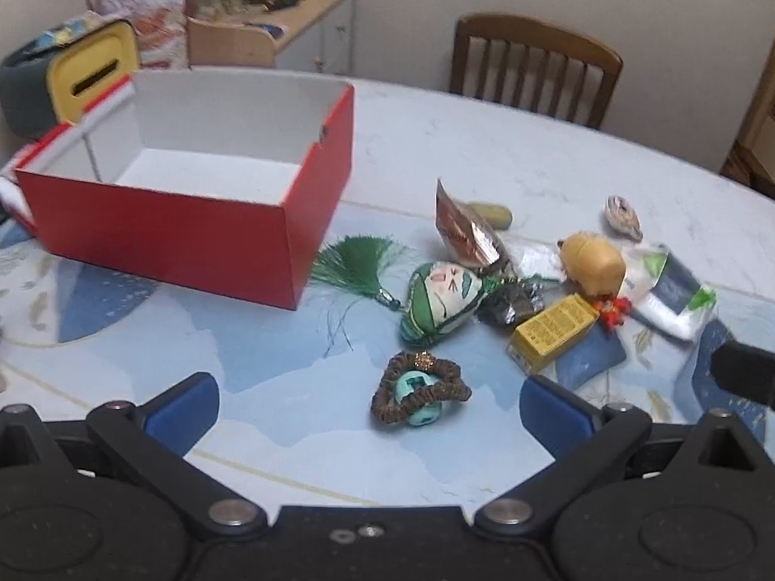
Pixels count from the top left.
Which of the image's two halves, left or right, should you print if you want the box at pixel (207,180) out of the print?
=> right
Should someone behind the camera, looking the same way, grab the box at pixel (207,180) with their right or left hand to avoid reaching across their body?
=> left
